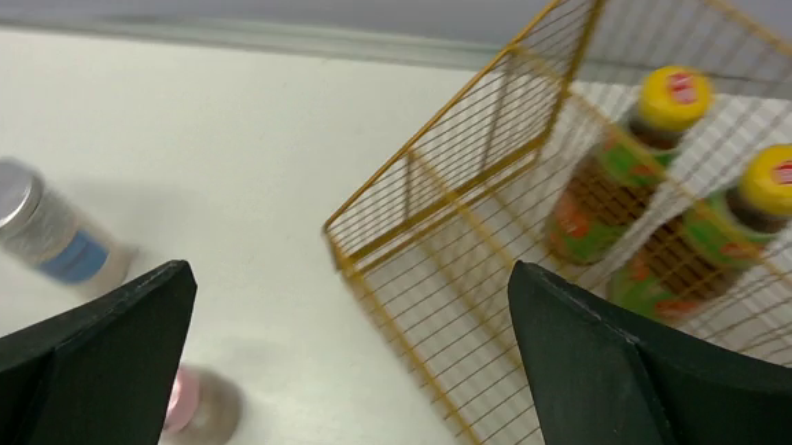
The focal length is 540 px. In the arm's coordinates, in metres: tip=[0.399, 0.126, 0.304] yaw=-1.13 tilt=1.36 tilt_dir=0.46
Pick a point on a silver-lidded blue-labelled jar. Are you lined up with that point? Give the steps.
Silver-lidded blue-labelled jar: at (3, 203)
Going straight down, the gripper lands at: (386, 413)
Gap right in the picture: about -0.248 m
Gap up in the picture: about 0.112 m
Picture right, in the arm's axes = (cos(yaw), sin(yaw)) = (cos(-1.13), sin(-1.13)) = (0.427, -0.904)
Picture up, in the arm's axes = (-sin(yaw), cos(yaw)) = (0.904, 0.427)
Move = gap right * picture right + gap up * picture up = -0.248 * (0.427, -0.904) + 0.112 * (0.904, 0.427) = (-0.005, 0.272) m
New position = tip + move = (0.399, 0.126) + (-0.005, 0.272) = (0.394, 0.398) m
Distance to move = sqrt((-0.005)^2 + 0.272^2) = 0.272 m
Lined up (within 0.02 m)? 0.272 >= 0.02, so no
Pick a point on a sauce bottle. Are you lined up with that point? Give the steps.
Sauce bottle: at (610, 190)
Going straight down, the gripper lands at: (386, 413)
Gap right in the picture: about 0.139 m
Gap up in the picture: about 0.102 m
Picture right, in the arm's axes = (cos(yaw), sin(yaw)) = (cos(-1.13), sin(-1.13)) = (0.427, -0.904)
Picture up, in the arm's axes = (-sin(yaw), cos(yaw)) = (0.904, 0.427)
Move = gap right * picture right + gap up * picture up = 0.139 * (0.427, -0.904) + 0.102 * (0.904, 0.427) = (0.152, -0.082) m
New position = tip + move = (0.399, 0.126) + (0.152, -0.082) = (0.551, 0.044) m
Distance to move = sqrt(0.152^2 + (-0.082)^2) = 0.173 m
Lined up (within 0.02 m)? 0.173 >= 0.02, so no
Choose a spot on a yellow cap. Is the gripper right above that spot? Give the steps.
Yellow cap: at (677, 94)
Going straight down, the gripper lands at: (386, 413)
Gap right in the picture: about 0.152 m
Gap up in the picture: about 0.115 m
Picture right, in the arm's axes = (cos(yaw), sin(yaw)) = (cos(-1.13), sin(-1.13)) = (0.427, -0.904)
Picture up, in the arm's axes = (-sin(yaw), cos(yaw)) = (0.904, 0.427)
Move = gap right * picture right + gap up * picture up = 0.152 * (0.427, -0.904) + 0.115 * (0.904, 0.427) = (0.169, -0.088) m
New position = tip + move = (0.399, 0.126) + (0.169, -0.088) = (0.568, 0.038) m
Distance to move = sqrt(0.169^2 + (-0.088)^2) = 0.191 m
Lined up (within 0.02 m)? 0.191 >= 0.02, so no
